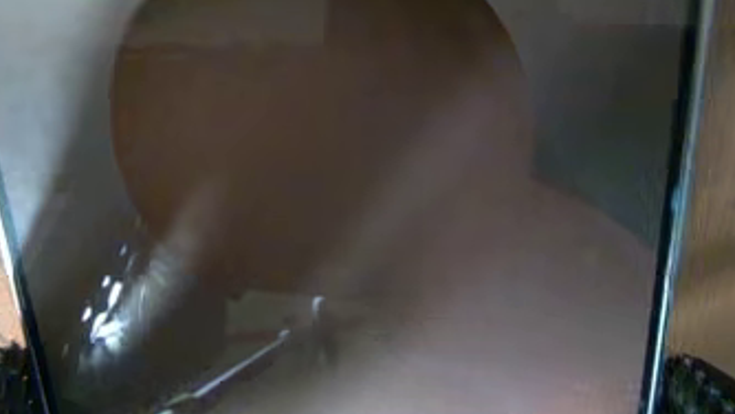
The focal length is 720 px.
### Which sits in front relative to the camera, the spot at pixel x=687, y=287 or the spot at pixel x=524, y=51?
The spot at pixel x=524, y=51

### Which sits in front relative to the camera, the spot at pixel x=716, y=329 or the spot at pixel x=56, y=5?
The spot at pixel x=56, y=5

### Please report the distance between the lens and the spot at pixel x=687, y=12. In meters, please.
0.15 m

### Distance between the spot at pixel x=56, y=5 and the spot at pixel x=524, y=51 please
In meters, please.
0.10 m

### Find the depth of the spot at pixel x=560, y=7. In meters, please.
0.15 m

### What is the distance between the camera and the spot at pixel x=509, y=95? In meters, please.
0.17 m

